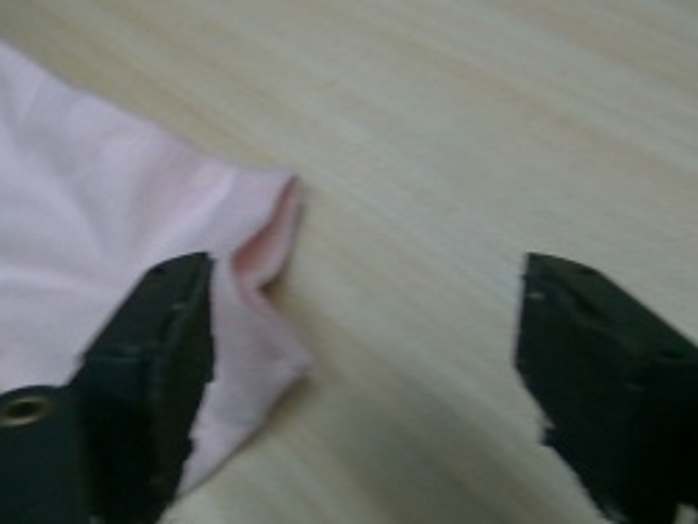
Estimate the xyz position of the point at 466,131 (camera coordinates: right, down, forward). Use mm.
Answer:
(30, -34, 159)

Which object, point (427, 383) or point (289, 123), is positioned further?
point (289, 123)

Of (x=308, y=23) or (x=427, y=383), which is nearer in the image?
(x=427, y=383)

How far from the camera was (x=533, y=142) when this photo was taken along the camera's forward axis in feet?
0.507

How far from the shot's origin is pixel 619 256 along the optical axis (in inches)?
5.47

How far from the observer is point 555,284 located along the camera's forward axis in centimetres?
8.6

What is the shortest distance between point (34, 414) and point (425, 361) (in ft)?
0.289

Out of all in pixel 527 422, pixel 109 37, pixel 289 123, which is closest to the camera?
pixel 527 422

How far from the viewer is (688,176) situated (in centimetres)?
14.5

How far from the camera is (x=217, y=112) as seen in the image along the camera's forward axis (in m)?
0.174

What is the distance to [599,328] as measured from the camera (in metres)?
0.074

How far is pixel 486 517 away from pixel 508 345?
0.036 m

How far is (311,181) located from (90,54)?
0.311 ft

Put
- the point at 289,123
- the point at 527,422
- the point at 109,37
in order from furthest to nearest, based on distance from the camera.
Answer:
the point at 109,37
the point at 289,123
the point at 527,422

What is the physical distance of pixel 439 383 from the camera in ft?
0.435

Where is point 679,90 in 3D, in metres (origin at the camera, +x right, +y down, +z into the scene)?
(0.083, -0.043, 0.155)

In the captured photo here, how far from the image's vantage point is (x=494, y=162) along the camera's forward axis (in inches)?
6.05

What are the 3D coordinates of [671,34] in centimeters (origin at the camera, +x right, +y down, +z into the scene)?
(8.4, -6.0, 16.2)

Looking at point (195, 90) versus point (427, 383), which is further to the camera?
point (195, 90)

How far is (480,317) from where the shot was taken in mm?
137

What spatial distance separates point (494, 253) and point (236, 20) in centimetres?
11.1

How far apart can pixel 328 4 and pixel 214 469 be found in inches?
5.46

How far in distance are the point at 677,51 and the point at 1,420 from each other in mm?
171
